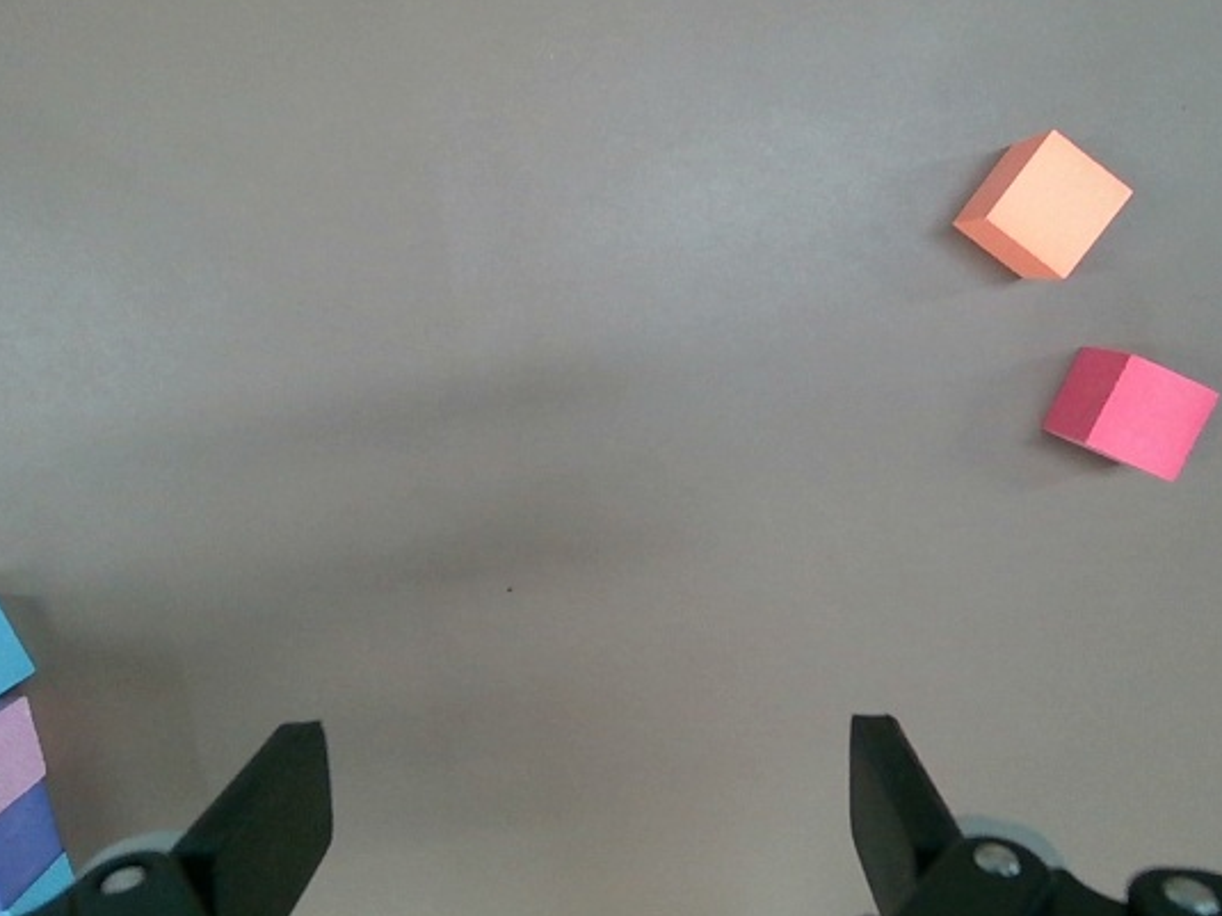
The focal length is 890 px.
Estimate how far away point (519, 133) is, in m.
0.554
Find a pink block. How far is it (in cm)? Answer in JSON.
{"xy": [1124, 407], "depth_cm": 52.6}
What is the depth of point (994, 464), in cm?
58.9
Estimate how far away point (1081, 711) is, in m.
0.615
